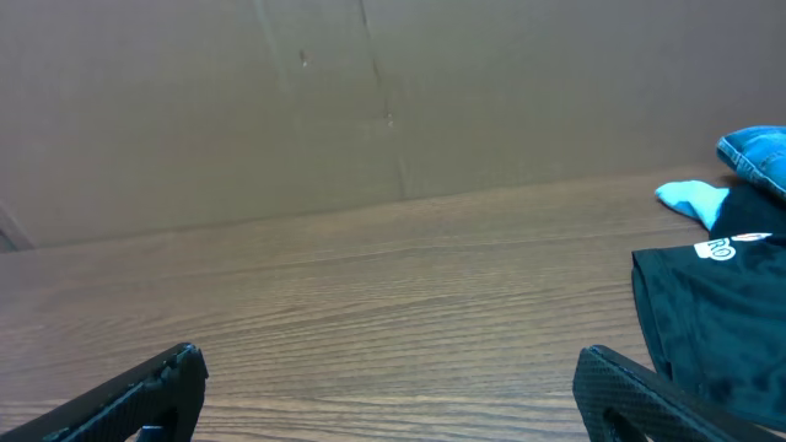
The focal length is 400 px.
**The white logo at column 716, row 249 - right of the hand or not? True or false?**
True

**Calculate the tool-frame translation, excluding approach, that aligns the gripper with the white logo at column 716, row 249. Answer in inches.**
11.2in right and 3.8in down

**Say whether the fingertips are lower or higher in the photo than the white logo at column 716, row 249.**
Lower

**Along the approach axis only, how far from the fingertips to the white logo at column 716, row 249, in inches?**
9.2in

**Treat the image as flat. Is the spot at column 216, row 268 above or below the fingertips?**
Above

